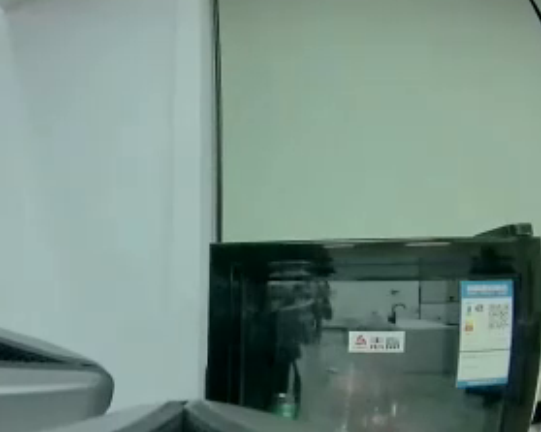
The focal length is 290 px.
> Looking at this photo, what's the depth of point [227, 35]? Report lengths in mm. Format: JSON
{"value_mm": 1282}
> Judge whether point [127, 266] lies more than 2000 millimeters away from the camera. Format: JSON
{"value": false}
> Along the viewing direction, how far away is point [243, 183]? Report lengths in mm. Format: JSON
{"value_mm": 1137}
> Which one's further back, point [90, 291] or point [132, 10]? Format: JSON
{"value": "point [132, 10]"}
> From the camera, how far is point [278, 165]? Report lengths in mm. Format: JSON
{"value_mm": 1161}
> Give me the range from the camera to point [55, 144]. Report lengths in mm. Format: JSON
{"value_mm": 1024}
> Now find how far point [227, 35] is from point [55, 144]. Report lengths in mm. Format: JSON
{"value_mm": 929}
